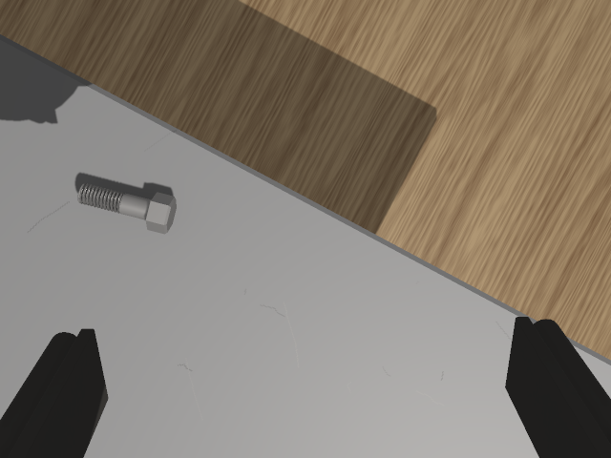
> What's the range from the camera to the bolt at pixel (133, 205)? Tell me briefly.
The camera is 21.4 cm from the bolt at pixel (133, 205).
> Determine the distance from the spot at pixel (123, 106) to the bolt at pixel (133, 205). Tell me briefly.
Just about 3.9 cm.
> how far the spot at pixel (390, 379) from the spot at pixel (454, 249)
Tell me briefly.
I get 83.6 cm.
